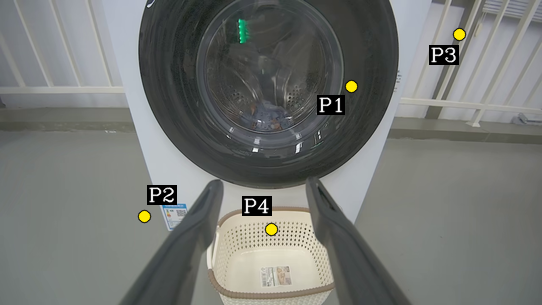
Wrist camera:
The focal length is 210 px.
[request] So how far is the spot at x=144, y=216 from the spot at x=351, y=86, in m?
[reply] ~0.70 metres
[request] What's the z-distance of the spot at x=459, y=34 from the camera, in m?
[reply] ~1.02 metres
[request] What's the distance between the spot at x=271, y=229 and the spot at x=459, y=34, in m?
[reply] ~1.35 metres
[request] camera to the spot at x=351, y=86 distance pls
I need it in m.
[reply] ~0.39 metres
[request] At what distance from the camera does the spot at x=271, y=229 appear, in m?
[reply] ~0.56 metres
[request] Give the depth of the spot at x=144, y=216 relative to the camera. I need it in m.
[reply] ~0.65 metres
